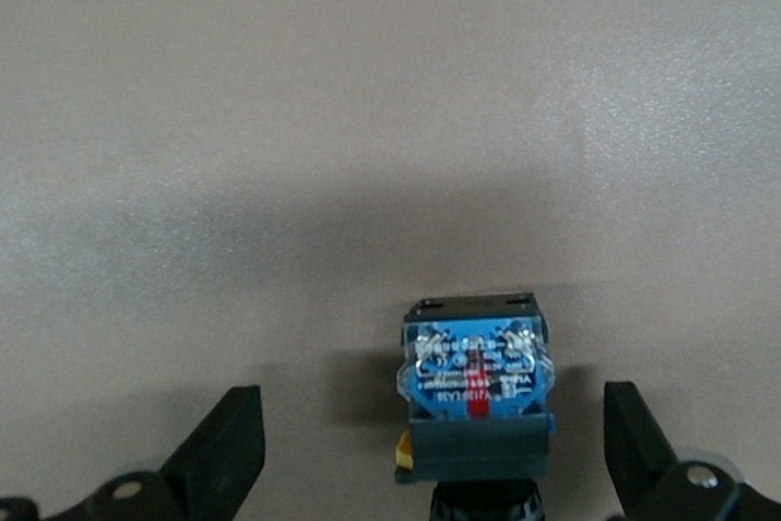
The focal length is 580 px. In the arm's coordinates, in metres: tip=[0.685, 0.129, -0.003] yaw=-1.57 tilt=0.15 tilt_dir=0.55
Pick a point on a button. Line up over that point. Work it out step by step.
Button: pixel (476, 400)
Where the gripper would land: (433, 394)
Error right in the picture ≈ 0.014 m
Error up in the picture ≈ 0.009 m
Picture right, in the arm's axes = (cos(yaw), sin(yaw)) = (cos(-1.57), sin(-1.57)) = (0.001, -1.000)
Picture up, in the arm's axes = (-sin(yaw), cos(yaw)) = (1.000, 0.001)
Move = error right × picture right + error up × picture up = 0.014 × (0.001, -1.000) + 0.009 × (1.000, 0.001) = (0.009, -0.014) m
Goal = tip + move = (0.685, 0.129) + (0.009, -0.014) = (0.694, 0.115) m
Distance to move = √(0.009² + (-0.014)²) = 0.017 m
Lined up already (within 0.02 m)? 0.017 < 0.02, so yes
